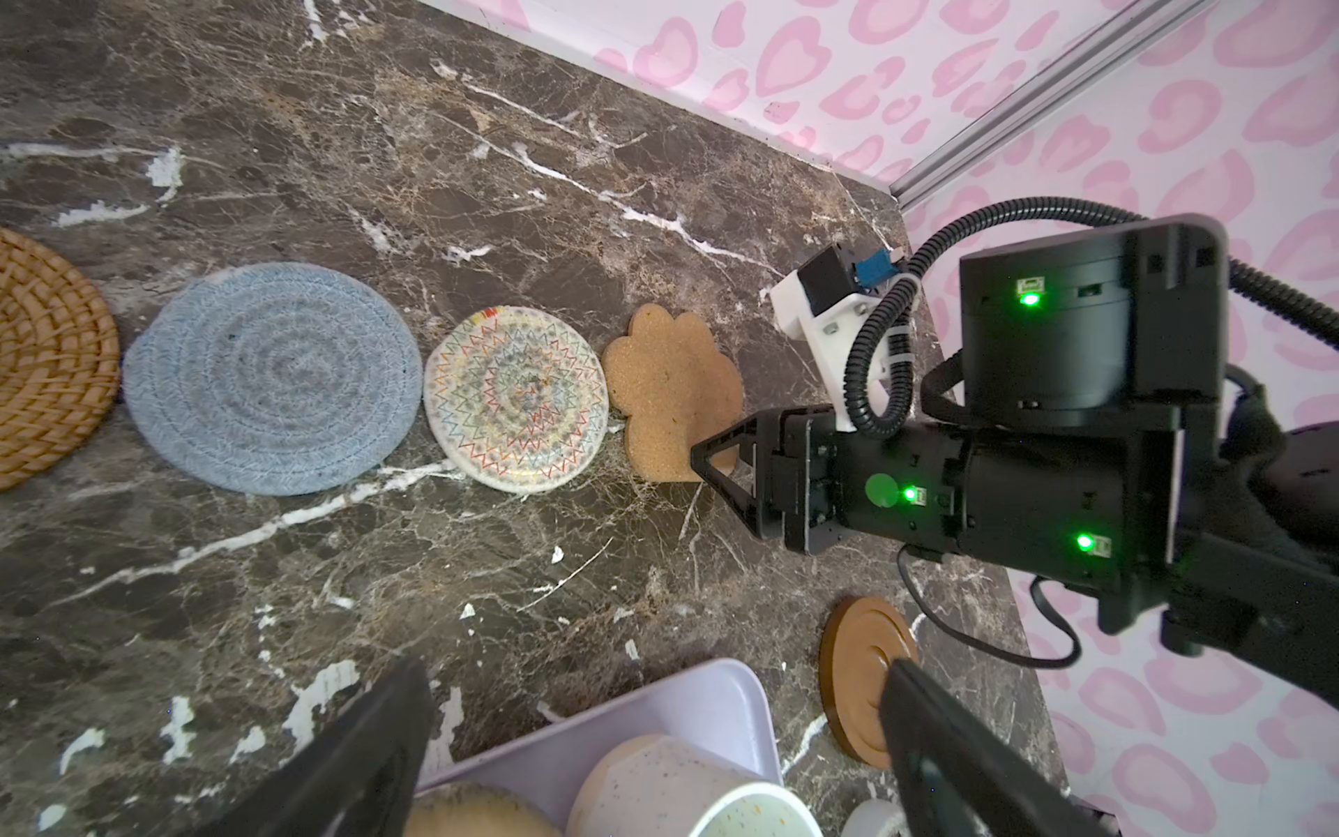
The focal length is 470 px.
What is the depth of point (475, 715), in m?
0.224
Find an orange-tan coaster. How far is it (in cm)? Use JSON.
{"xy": [676, 388], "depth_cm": 33.2}
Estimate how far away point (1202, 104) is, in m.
0.441
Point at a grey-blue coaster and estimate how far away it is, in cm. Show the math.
Location: (272, 379)
Edges: (272, 263), (272, 494)
Span in pixels = 494 - 263 = 231 px
Real span: about 10.3 cm
Distance = focal length * real span / span in pixels = 470 * 10.3 / 231 = 21.0 cm
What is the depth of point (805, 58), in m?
0.451
